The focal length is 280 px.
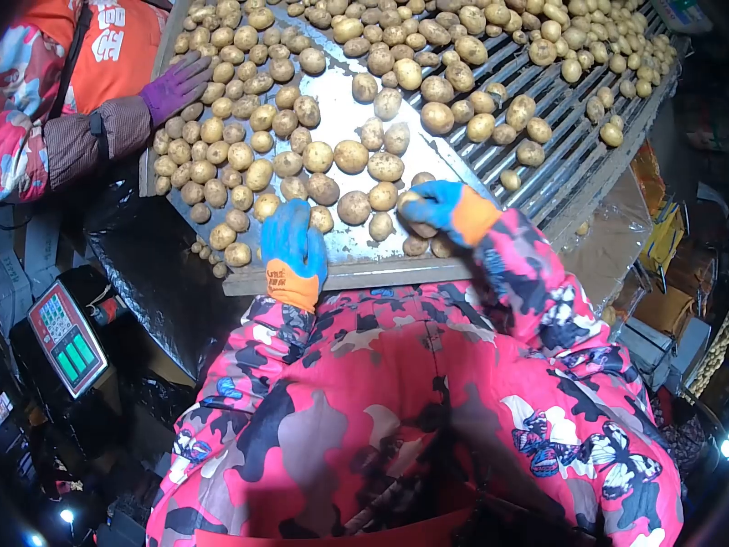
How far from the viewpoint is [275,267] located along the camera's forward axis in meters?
0.39

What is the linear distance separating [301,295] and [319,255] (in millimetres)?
62

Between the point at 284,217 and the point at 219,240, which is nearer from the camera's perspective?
the point at 284,217

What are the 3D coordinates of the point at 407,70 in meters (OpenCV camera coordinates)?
(0.066, -0.315, 0.351)

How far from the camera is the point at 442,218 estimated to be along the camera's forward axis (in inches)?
13.70

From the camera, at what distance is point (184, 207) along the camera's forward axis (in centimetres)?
46.6

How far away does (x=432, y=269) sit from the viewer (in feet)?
1.41

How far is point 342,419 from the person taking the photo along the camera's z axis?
0.522ft

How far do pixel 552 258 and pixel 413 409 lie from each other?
24.0 centimetres

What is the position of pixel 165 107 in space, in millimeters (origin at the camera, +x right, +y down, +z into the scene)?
(-349, -286, 331)

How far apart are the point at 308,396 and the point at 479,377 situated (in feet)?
0.39

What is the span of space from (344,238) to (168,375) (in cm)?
112.3

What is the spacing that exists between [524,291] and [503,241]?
6.4cm

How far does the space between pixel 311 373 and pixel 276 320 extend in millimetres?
162

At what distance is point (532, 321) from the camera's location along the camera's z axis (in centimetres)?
28.5

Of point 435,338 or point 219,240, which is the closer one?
point 435,338

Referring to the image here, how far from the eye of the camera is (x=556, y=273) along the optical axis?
0.27 meters

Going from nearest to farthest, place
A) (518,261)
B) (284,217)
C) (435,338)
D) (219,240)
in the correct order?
(435,338), (518,261), (284,217), (219,240)

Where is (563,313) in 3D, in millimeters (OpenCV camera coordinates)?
(223, 46, 255)

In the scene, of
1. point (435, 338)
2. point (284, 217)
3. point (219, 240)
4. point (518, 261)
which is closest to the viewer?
point (435, 338)

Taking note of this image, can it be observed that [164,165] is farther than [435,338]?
Yes

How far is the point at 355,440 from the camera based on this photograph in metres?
0.15

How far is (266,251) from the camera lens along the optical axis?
0.40 metres
